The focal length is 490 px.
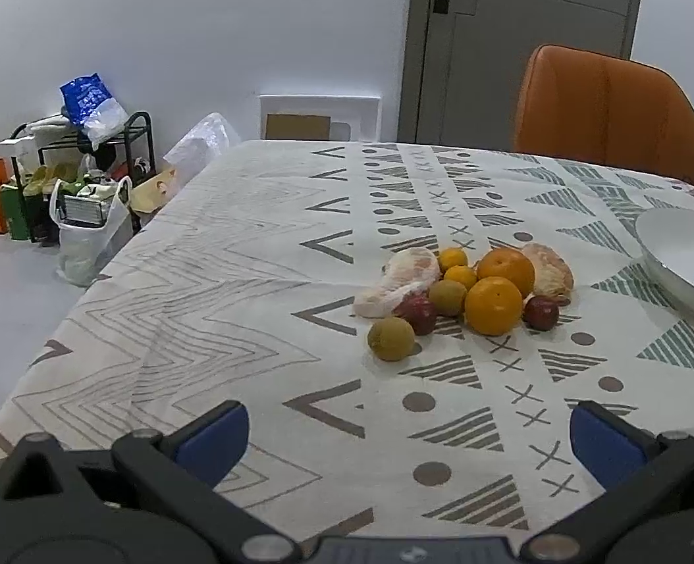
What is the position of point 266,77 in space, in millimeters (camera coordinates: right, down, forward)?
(-320, -763, 1721)

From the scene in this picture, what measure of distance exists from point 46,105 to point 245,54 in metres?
0.955

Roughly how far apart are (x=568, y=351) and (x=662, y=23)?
1.699 m

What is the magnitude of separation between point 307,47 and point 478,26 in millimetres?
631

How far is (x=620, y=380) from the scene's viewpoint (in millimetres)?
275

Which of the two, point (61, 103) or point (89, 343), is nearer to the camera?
point (89, 343)

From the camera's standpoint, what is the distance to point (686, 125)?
804 mm

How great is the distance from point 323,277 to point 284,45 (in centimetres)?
156.5

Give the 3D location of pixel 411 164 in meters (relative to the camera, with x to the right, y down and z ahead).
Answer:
(0.077, -0.143, 0.581)

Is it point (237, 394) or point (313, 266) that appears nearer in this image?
point (237, 394)

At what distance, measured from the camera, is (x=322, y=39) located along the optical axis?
1.640m

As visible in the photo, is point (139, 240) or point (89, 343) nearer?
point (89, 343)

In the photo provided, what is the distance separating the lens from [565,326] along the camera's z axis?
325 mm

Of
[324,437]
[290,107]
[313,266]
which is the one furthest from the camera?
[290,107]

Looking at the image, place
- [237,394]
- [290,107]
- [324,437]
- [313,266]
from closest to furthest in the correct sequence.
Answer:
[324,437]
[237,394]
[313,266]
[290,107]

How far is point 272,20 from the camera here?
63.12 inches

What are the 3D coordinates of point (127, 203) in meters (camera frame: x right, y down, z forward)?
(-0.795, -0.278, 1.623)

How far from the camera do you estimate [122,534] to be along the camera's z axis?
59 mm

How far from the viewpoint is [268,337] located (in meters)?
0.307

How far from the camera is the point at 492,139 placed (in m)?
1.797

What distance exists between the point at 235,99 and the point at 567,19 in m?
1.300

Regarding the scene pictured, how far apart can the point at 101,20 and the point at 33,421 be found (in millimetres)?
1930

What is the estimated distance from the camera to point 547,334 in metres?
0.317
